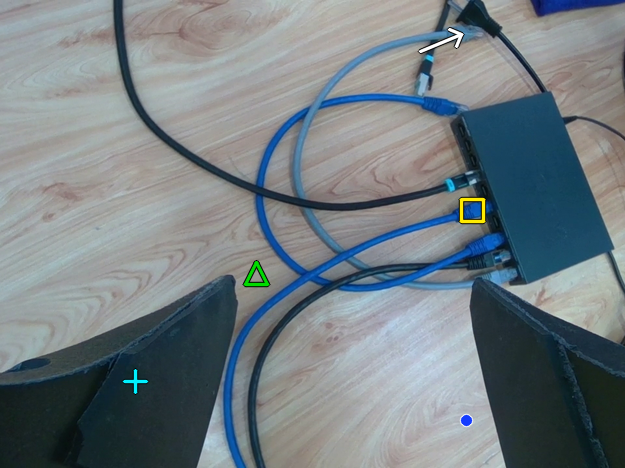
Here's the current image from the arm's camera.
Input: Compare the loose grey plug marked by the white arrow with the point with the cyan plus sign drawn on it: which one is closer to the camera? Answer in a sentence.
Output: The nearer to the camera, of the loose grey plug marked by the white arrow and the point with the cyan plus sign drawn on it, is the point with the cyan plus sign drawn on it.
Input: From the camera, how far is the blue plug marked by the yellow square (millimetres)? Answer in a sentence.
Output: The camera's distance to the blue plug marked by the yellow square comes out to 350 mm.
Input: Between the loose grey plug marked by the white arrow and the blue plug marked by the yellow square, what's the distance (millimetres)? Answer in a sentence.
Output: The distance from the loose grey plug marked by the white arrow to the blue plug marked by the yellow square is 172 mm.
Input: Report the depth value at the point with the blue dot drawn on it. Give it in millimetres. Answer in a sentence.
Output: The point with the blue dot drawn on it sits 335 mm from the camera.
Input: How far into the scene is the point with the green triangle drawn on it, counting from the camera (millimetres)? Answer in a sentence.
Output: The point with the green triangle drawn on it is at a depth of 336 mm.
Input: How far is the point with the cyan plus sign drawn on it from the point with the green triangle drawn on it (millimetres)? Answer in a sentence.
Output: A straight line from the point with the cyan plus sign drawn on it to the point with the green triangle drawn on it would be 251 mm long.
